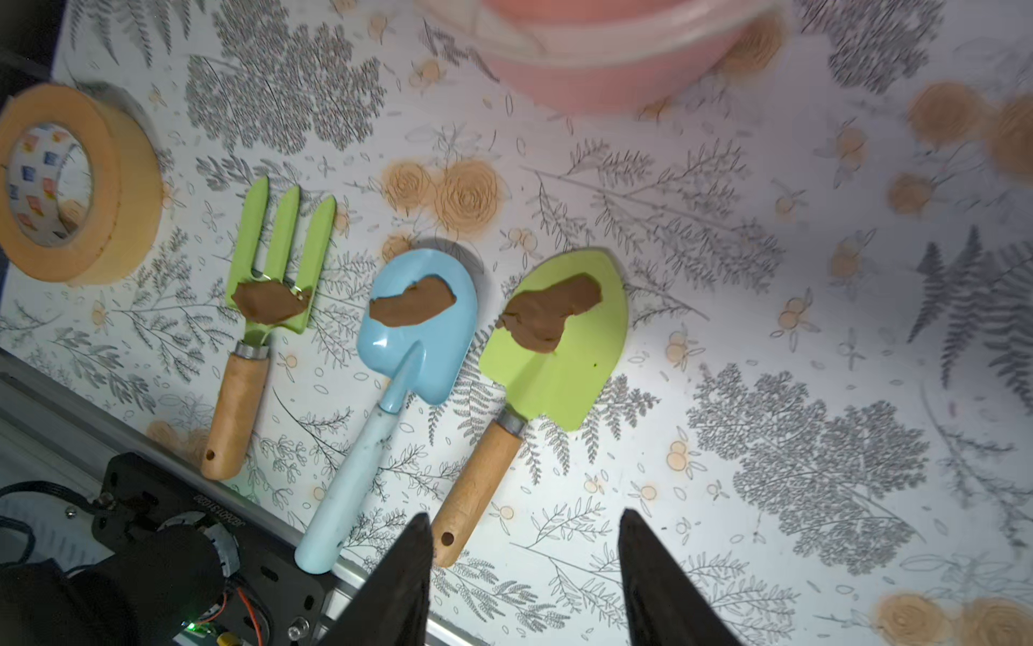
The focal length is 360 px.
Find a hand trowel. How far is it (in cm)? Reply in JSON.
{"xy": [554, 382], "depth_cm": 21.2}
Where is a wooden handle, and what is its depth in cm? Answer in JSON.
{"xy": [245, 373], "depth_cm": 23.7}
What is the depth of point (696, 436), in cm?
20.7
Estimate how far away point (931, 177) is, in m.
0.18
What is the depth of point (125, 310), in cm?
27.3
